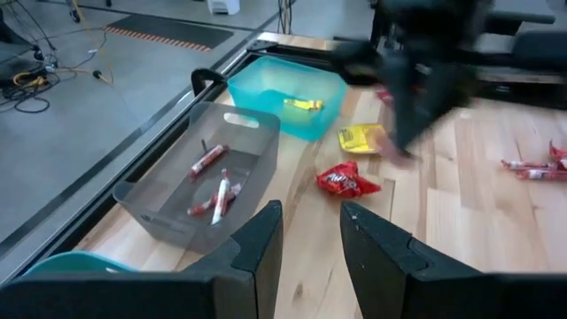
**Is the gripper more to the left than the red candy packet at pixel (341, 181) is?**
yes

**Measured only along the gripper's pointing direction, how far away from the fingertips is the red candy packet at pixel (341, 181)?**
roughly 26 cm

